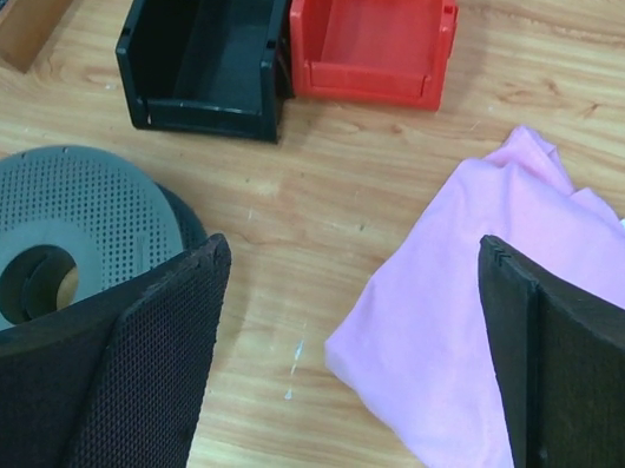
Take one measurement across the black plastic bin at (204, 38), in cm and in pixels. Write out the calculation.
Actual span: about 12.3 cm
Opposite edges: (128, 15), (288, 28)
Apparent span = sqrt((288 - 128)^2 + (28 - 15)^2) = 161 px
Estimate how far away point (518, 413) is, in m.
0.11
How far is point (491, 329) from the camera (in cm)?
13.3
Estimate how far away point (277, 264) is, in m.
0.40
